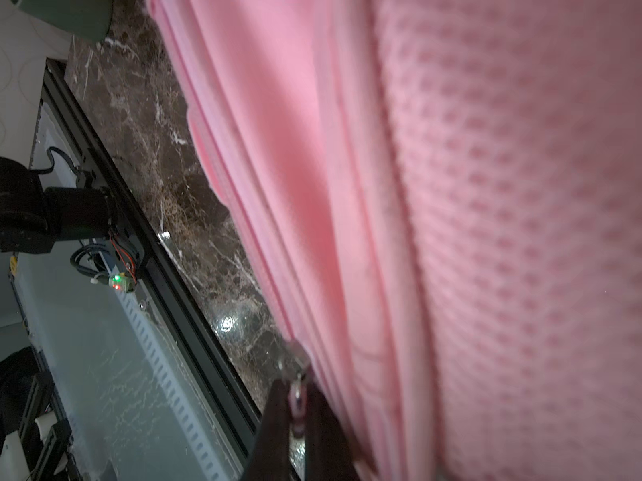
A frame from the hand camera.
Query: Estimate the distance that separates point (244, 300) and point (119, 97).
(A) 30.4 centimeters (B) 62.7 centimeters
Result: (A) 30.4 centimeters
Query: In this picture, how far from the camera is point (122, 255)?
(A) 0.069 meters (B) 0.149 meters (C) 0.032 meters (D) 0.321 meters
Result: (D) 0.321 meters
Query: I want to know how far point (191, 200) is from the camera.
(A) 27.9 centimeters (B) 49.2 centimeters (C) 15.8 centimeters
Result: (A) 27.9 centimeters
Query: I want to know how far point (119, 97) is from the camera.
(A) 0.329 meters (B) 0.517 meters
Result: (A) 0.329 meters
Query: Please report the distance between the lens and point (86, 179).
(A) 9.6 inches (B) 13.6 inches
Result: (B) 13.6 inches
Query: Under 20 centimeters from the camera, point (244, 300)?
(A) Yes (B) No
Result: (B) No
